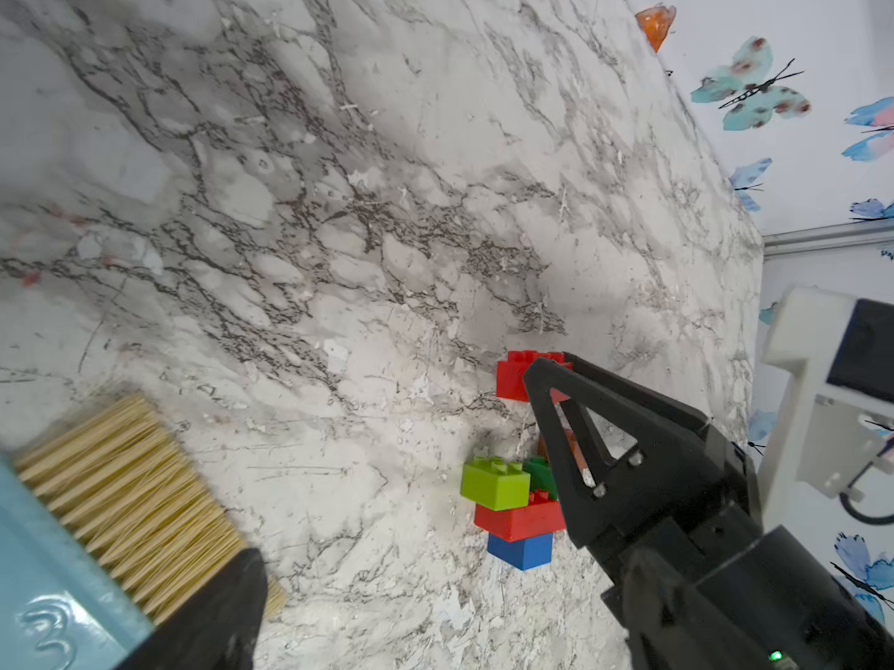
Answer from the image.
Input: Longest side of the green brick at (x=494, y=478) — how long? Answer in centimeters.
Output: 4.3 cm
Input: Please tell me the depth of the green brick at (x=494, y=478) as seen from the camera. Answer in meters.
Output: 0.254 m
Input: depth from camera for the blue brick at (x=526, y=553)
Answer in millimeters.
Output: 268 mm
